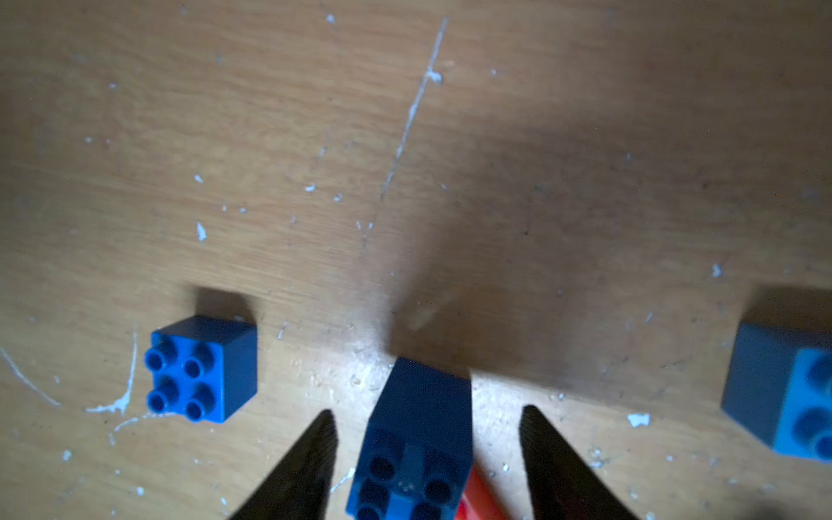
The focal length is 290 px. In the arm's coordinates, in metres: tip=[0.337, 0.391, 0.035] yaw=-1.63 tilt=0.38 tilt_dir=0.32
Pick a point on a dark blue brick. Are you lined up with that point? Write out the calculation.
Dark blue brick: at (417, 433)
Spot straight below the gripper: (422, 424)
Gap right in the image ≈ 0.000 m
Gap up in the image ≈ 0.004 m
Image right, in the arm's axes = (cos(yaw), sin(yaw)) = (cos(-1.63), sin(-1.63)) = (-0.059, -0.998)
Image up, in the arm's axes = (-sin(yaw), cos(yaw)) = (0.998, -0.059)
Move = gap right × image right + gap up × image up = 0.000 × (-0.059, -0.998) + 0.004 × (0.998, -0.059) = (0.004, 0.000) m
Goal = tip + move = (0.337, 0.391) + (0.004, 0.000) = (0.341, 0.391) m
Distance to move = √(0.004² + 0.000²) = 0.004 m
Lined up (within 0.02 m)? 0.004 < 0.02, so yes
